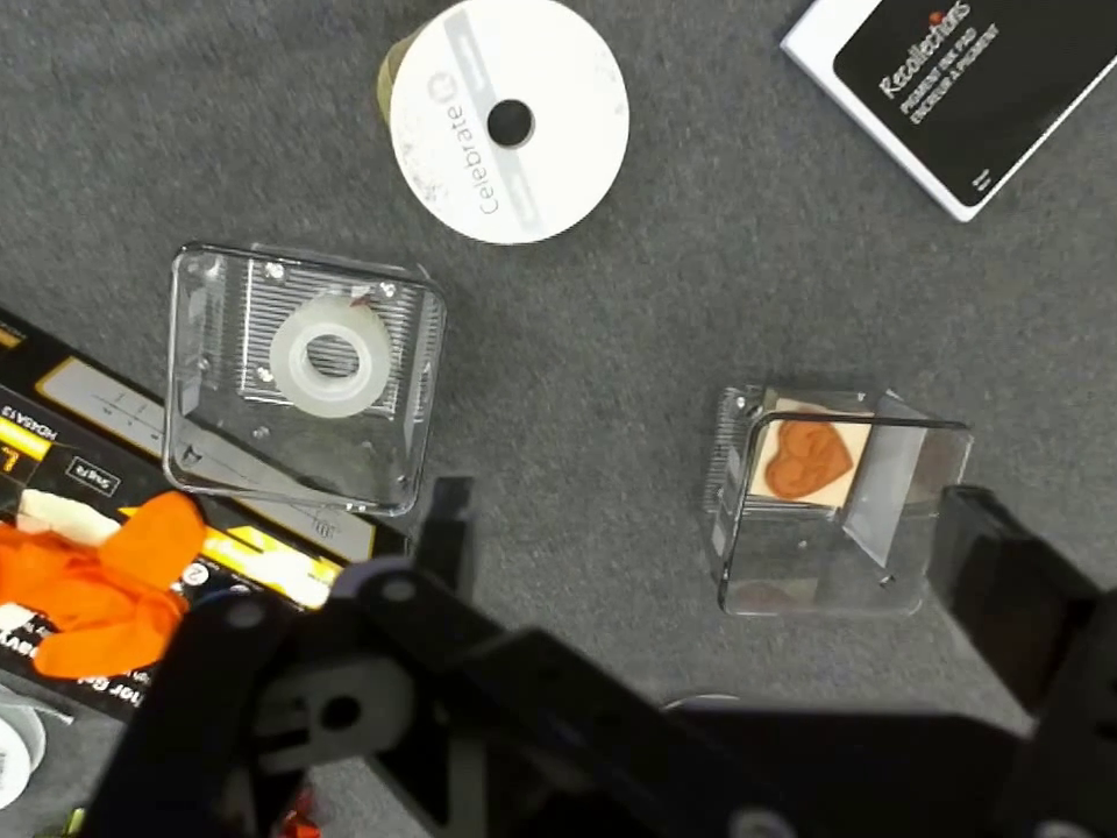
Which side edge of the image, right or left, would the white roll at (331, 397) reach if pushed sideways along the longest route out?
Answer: right
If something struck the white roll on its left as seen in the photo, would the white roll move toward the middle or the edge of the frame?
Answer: the middle
